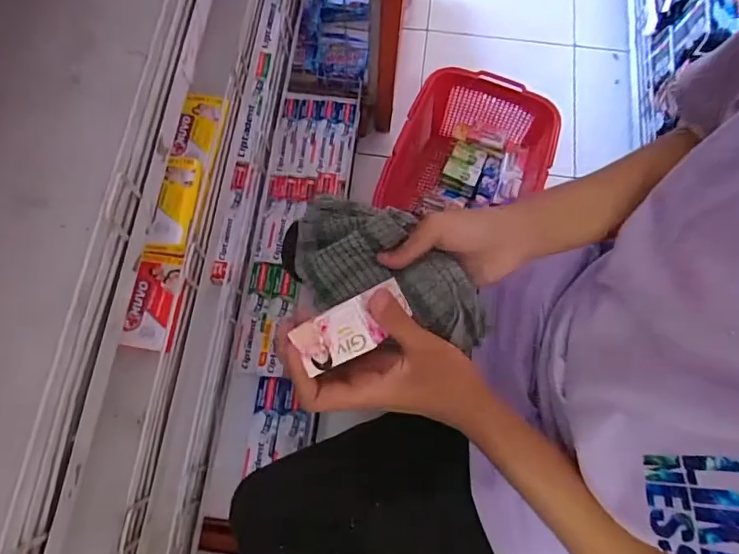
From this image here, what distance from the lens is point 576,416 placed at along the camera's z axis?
35.7cm

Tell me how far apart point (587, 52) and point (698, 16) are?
0.35 meters

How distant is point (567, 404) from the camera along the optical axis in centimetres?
37.5

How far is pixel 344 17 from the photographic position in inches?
43.00

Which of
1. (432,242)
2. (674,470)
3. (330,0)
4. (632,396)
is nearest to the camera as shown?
(674,470)

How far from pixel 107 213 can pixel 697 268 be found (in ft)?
1.28

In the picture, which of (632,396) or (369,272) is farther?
(369,272)

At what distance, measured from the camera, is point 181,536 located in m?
0.56

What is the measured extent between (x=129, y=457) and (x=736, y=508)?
0.44 metres

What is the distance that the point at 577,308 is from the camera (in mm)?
405

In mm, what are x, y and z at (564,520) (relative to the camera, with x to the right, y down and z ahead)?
(142, 177, 339)

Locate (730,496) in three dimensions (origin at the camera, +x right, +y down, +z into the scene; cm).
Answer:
(19.1, 11.6, 24.6)

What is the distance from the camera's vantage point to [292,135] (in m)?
0.98

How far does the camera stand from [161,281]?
45.9 cm

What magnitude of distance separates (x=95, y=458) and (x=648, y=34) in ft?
4.10

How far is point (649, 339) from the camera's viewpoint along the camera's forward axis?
313 millimetres

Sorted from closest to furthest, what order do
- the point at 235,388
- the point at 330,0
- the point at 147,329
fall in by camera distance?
the point at 147,329
the point at 235,388
the point at 330,0

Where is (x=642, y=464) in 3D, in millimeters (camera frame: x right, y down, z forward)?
(177, 121, 302)

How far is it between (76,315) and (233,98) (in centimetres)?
32.1

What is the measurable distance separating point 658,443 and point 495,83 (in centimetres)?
83.4

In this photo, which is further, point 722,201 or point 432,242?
point 432,242

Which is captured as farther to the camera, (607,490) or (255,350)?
(255,350)

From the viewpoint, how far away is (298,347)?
31.7 centimetres
